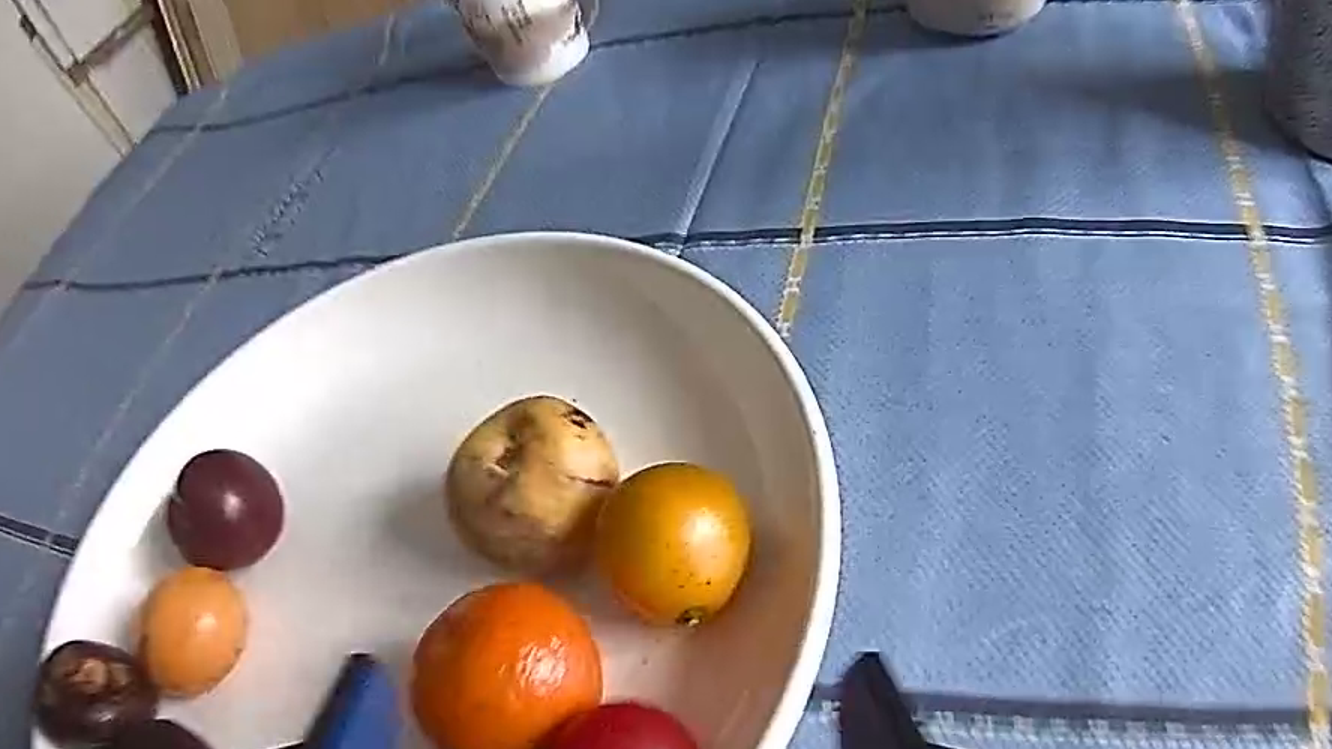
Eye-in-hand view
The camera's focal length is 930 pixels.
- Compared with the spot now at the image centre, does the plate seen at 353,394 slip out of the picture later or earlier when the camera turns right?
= earlier
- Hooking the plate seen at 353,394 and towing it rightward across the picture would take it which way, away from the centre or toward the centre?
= toward the centre
